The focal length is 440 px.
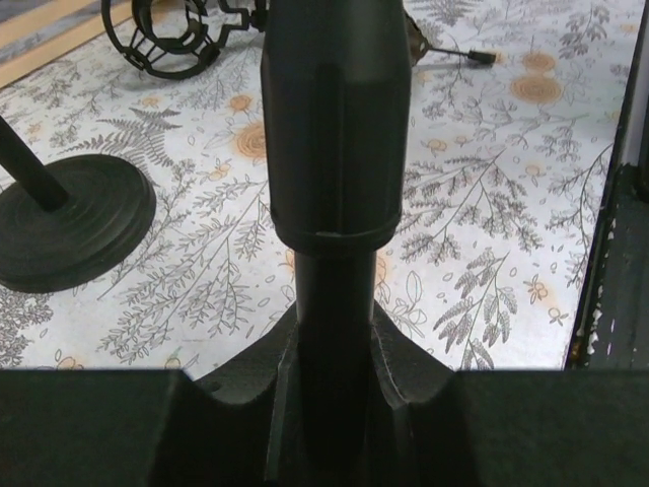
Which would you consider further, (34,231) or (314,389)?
(34,231)

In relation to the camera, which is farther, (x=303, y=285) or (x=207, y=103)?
(x=207, y=103)

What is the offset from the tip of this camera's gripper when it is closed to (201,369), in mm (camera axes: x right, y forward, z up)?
(-67, 75, -44)

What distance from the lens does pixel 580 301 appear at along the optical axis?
225 millimetres

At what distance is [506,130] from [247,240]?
0.20m

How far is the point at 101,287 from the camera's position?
0.863 feet

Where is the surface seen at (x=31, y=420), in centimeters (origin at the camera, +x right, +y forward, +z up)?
(-2.1, 3.2, -1.3)

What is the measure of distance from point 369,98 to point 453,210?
0.22 metres

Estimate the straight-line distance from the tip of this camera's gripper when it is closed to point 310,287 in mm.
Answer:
65

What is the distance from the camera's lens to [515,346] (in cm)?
21.4

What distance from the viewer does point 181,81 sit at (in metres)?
0.40

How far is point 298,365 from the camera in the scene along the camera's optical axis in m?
0.11

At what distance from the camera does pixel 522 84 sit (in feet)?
1.13

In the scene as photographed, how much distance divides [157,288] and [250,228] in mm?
66

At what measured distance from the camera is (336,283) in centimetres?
8.3

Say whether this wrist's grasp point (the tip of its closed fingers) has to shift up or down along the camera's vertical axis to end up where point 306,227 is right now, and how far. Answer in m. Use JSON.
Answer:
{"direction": "up", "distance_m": 0.023}

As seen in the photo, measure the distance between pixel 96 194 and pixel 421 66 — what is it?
0.28 m

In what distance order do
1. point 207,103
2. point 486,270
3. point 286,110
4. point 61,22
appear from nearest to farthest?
1. point 286,110
2. point 486,270
3. point 207,103
4. point 61,22

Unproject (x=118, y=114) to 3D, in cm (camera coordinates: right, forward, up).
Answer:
(-17.3, 37.3, 10.9)

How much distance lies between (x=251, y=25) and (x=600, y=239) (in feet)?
1.23

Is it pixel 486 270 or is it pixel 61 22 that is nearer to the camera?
pixel 486 270

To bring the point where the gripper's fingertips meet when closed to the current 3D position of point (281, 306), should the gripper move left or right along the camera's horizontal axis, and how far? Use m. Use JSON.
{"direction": "left", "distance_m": 0.028}

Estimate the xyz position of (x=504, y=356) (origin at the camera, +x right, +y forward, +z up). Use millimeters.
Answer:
(90, 212, -56)

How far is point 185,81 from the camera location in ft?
1.29

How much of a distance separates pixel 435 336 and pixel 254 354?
15.0 cm

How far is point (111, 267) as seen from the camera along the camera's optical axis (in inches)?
10.64

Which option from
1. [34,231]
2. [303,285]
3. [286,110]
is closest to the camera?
[286,110]
